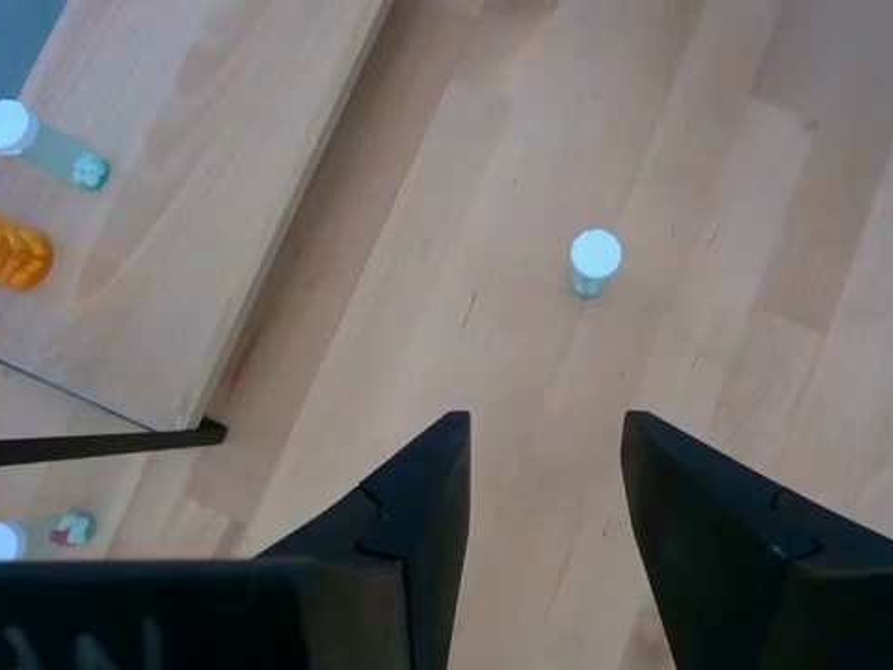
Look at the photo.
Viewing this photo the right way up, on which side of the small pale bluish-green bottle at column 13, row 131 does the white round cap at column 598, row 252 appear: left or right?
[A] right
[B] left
A
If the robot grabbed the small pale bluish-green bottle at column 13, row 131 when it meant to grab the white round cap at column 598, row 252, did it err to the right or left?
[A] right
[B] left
B
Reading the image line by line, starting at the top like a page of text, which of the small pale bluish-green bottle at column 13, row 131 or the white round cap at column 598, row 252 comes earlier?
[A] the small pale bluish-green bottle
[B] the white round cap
A
